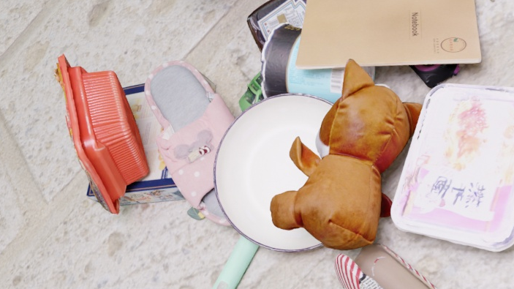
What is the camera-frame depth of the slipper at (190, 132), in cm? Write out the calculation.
Opposite edges: (178, 60), (217, 223)
True span across the view: about 22.2 cm
Span in the image = sqrt((217 - 178)^2 + (223 - 60)^2) = 168 px
Focal length: about 670 px
Distance = focal length * true span / span in the image = 670 * 22.2 / 168 = 88.5 cm
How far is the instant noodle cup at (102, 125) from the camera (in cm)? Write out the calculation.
Opposite edges: (63, 55), (116, 214)
True span across the view: about 22.6 cm
Span in the image = sqrt((116 - 63)^2 + (214 - 55)^2) = 168 px
Distance = focal length * true span / span in the image = 670 * 22.6 / 168 = 90.1 cm
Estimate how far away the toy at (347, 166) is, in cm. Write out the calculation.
Opposite edges: (354, 60), (293, 229)
True span across the view: about 19.7 cm
Span in the image = sqrt((354 - 293)^2 + (229 - 60)^2) = 180 px
Distance = focal length * true span / span in the image = 670 * 19.7 / 180 = 73.3 cm
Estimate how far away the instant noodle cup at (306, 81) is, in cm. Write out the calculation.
Opposite edges: (260, 72), (343, 71)
True span across the view: about 10.5 cm
Span in the image = sqrt((343 - 260)^2 + (72 - 71)^2) = 83 px
Distance = focal length * true span / span in the image = 670 * 10.5 / 83 = 84.8 cm
